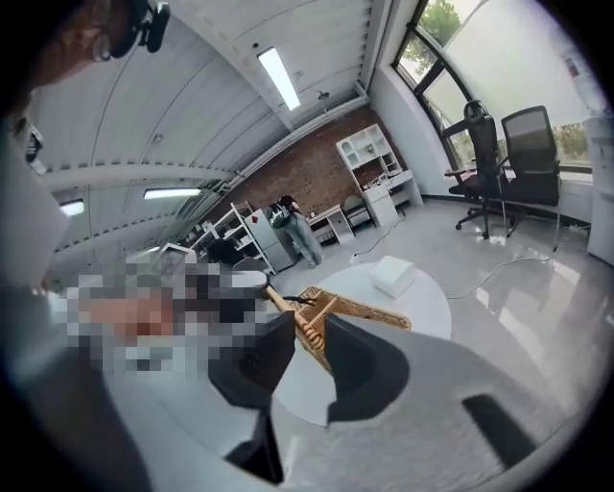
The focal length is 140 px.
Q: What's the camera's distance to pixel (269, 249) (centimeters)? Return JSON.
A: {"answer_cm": 332}
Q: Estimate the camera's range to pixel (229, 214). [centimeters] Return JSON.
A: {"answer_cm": 320}
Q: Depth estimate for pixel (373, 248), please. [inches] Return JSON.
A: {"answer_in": 79}
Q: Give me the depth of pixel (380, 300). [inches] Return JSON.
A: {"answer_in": 13}
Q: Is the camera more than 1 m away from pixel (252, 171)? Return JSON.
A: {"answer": true}
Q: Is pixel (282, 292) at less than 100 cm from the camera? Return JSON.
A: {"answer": false}
